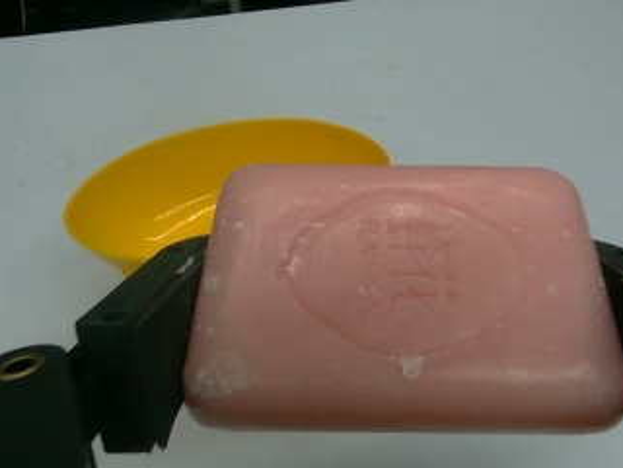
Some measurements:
Tell me how far into the scene the pink soap bar seen at (407, 297) sits, measured from the camera. Round it. Reply in plain English.
It's about 7 cm away.
Determine whether point (217, 385) is positioned at a distance of less than 12 cm from the camera. (Y/N)
Y
Which one is closer to the lens, point (548, 437) or point (238, 400), in this image? Reply in plain English.
The closer one is point (238, 400).
Is the distance from the camera to point (575, 447) smaller than the distance from the camera to point (361, 170)? (Y/N)
N
Find the distance between point (606, 408) and the camera. Round it. Reply in plain English.
Roughly 6 cm from the viewpoint.
